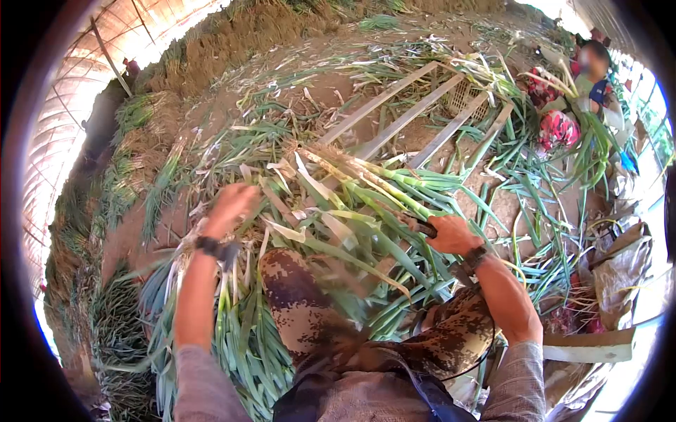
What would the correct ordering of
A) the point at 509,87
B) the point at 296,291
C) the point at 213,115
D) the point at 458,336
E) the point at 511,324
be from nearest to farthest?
the point at 511,324 < the point at 458,336 < the point at 296,291 < the point at 509,87 < the point at 213,115

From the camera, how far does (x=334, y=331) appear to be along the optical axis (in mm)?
508

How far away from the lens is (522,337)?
0.231 m

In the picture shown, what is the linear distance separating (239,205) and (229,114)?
1.529 metres

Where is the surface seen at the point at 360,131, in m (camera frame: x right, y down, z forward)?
(0.046, -0.491, 1.215)

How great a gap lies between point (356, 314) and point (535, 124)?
1577 millimetres

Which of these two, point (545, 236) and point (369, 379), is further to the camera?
point (545, 236)

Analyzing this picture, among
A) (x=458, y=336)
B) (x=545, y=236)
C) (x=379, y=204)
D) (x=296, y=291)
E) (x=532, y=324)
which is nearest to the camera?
(x=532, y=324)

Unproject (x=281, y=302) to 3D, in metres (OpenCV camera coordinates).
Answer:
(-0.162, 0.199, 0.444)

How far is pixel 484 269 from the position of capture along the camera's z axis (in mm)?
363

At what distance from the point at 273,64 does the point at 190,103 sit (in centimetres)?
103.7

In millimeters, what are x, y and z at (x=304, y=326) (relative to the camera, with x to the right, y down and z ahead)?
(-115, 266, 455)

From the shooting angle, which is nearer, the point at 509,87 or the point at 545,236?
the point at 545,236

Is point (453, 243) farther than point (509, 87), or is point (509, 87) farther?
point (509, 87)

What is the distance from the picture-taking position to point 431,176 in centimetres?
68.8

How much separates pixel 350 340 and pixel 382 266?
24.1 cm

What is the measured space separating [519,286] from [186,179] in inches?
74.42

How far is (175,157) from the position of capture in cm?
133.5

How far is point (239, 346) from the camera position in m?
0.585

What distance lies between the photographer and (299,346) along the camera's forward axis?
1.463ft

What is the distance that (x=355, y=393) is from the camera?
0.794 feet

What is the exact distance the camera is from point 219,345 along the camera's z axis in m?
0.598

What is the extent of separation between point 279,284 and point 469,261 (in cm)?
41.2
